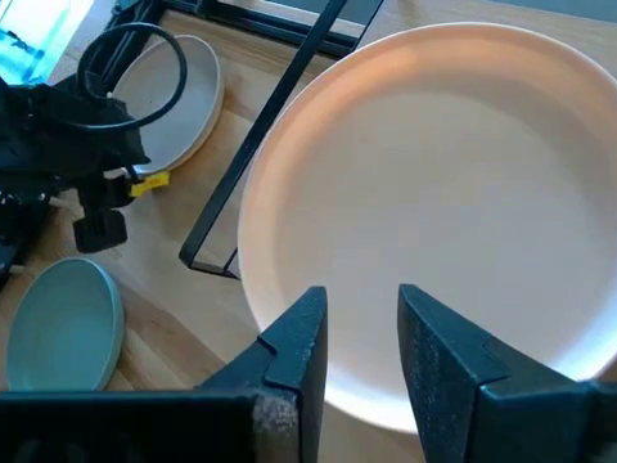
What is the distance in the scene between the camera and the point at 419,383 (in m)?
0.08

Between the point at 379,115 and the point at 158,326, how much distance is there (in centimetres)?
34.8

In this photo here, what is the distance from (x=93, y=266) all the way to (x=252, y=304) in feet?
1.22

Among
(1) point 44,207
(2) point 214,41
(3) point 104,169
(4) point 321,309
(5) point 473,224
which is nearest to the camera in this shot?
(4) point 321,309

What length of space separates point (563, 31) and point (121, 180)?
15.66 inches

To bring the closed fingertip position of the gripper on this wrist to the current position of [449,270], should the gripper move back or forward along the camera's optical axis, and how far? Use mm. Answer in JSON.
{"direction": "forward", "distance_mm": 80}

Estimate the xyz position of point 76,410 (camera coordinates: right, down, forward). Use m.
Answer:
(-0.019, 0.015, 0.034)

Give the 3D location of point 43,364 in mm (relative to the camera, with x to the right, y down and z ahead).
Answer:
(-325, 163, 517)

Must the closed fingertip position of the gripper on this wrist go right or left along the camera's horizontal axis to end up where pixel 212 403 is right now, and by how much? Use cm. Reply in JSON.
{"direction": "left", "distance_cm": 2.2}

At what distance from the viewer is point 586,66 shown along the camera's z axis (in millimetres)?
164

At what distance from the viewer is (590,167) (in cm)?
17.2

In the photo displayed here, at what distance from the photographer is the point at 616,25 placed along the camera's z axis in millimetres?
184

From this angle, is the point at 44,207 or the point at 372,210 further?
the point at 44,207

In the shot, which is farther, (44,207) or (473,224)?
(44,207)

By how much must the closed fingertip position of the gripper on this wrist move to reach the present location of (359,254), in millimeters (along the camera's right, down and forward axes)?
(12, -7, 102)

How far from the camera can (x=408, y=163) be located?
0.692ft

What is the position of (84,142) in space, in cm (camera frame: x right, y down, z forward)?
(-17.3, -6.9, 32.7)

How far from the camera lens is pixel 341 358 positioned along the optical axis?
201mm

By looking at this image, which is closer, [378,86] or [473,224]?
[473,224]

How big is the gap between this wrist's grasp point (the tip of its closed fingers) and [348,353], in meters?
0.10

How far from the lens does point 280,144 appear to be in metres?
0.22

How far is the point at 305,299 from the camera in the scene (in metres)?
0.10

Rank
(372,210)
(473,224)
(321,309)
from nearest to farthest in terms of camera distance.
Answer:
(321,309) < (473,224) < (372,210)

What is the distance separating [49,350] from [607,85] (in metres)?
0.60

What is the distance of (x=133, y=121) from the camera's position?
378 millimetres

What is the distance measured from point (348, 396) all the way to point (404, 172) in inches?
4.36

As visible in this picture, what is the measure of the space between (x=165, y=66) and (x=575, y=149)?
52.8 centimetres
